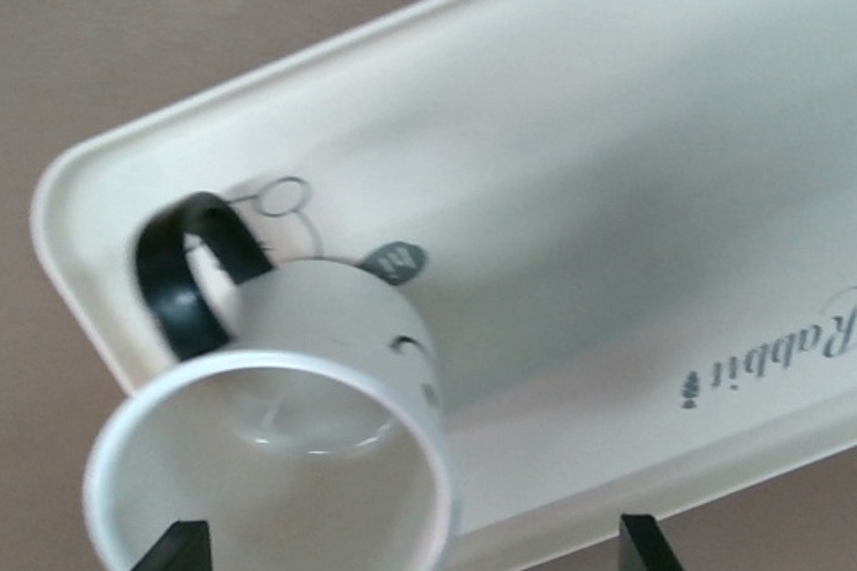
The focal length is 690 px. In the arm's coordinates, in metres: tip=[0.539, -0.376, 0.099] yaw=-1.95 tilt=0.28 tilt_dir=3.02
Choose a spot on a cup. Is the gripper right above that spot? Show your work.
Cup: at (291, 434)
Spot straight below the gripper: (417, 474)
Gap right in the picture ≈ -0.050 m
Gap up in the picture ≈ -0.037 m (measured in the arm's xy plane; from this camera angle, the point appears above the landing spot)
Picture right, in the arm's axes = (cos(yaw), sin(yaw)) = (cos(-1.95), sin(-1.95)) = (-0.370, -0.929)
Picture up, in the arm's axes = (-sin(yaw), cos(yaw)) = (0.929, -0.370)
Move = gap right * picture right + gap up * picture up = -0.050 * (-0.370, -0.929) + (-0.037) * (0.929, -0.370) = (-0.016, 0.060) m
Target = tip + move = (0.539, -0.376) + (-0.016, 0.060) = (0.523, -0.316) m
Length of the move = sqrt((-0.016)^2 + 0.060^2) = 0.062 m
Lined up (within 0.02 m)? 0.062 >= 0.02, so no
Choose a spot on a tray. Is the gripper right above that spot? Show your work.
Tray: at (645, 161)
Spot straight below the gripper: (417, 474)
Gap right in the picture ≈ 0.085 m
Gap up in the picture ≈ 0.065 m
Picture right, in the arm's axes = (cos(yaw), sin(yaw)) = (cos(-1.95), sin(-1.95)) = (-0.370, -0.929)
Picture up, in the arm's axes = (-sin(yaw), cos(yaw)) = (0.929, -0.370)
Move = gap right * picture right + gap up * picture up = 0.085 * (-0.370, -0.929) + 0.065 * (0.929, -0.370) = (0.029, -0.103) m
Target = tip + move = (0.539, -0.376) + (0.029, -0.103) = (0.568, -0.479) m
Length of the move = sqrt(0.029^2 + (-0.103)^2) = 0.107 m
Lined up (within 0.02 m)? 0.107 >= 0.02, so no
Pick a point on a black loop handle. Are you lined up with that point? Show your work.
Black loop handle: at (193, 331)
Spot straight below the gripper: (417, 474)
Gap right in the picture ≈ -0.055 m
Gap up in the picture ≈ 0.041 m
Picture right, in the arm's axes = (cos(yaw), sin(yaw)) = (cos(-1.95), sin(-1.95)) = (-0.370, -0.929)
Picture up, in the arm's axes = (-sin(yaw), cos(yaw)) = (0.929, -0.370)
Move = gap right * picture right + gap up * picture up = -0.055 * (-0.370, -0.929) + 0.041 * (0.929, -0.370) = (0.058, 0.036) m
Target = tip + move = (0.539, -0.376) + (0.058, 0.036) = (0.597, -0.340) m
Length of the move = sqrt(0.058^2 + 0.036^2) = 0.068 m
Lined up (within 0.02 m)? 0.068 >= 0.02, so no
